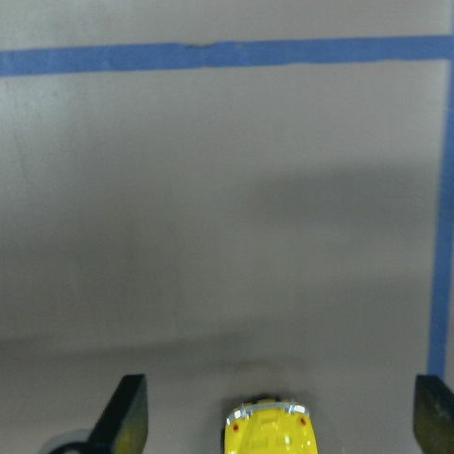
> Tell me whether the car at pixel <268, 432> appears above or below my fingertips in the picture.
Below.
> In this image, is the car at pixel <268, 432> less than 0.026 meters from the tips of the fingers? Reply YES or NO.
NO.
